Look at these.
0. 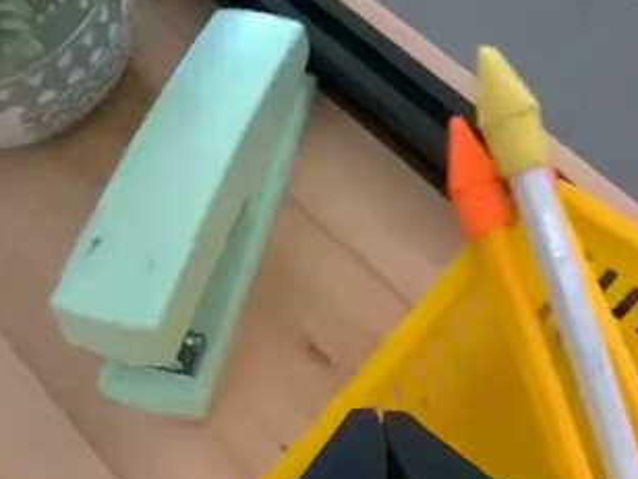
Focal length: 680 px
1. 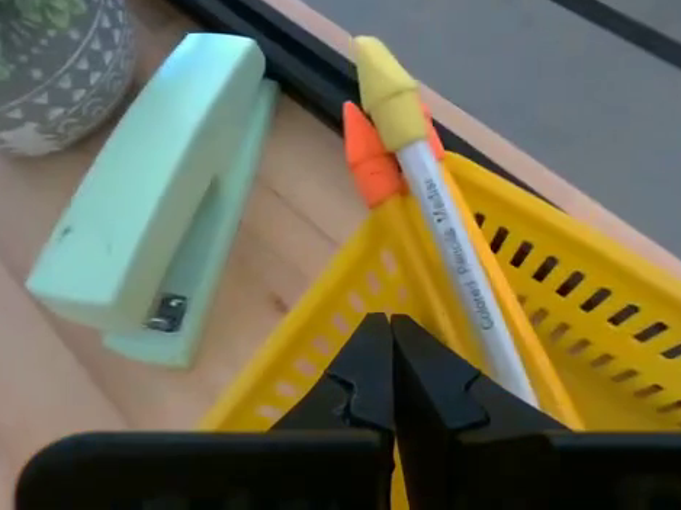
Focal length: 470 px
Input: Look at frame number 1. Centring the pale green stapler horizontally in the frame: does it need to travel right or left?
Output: Right
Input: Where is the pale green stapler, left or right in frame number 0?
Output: Left
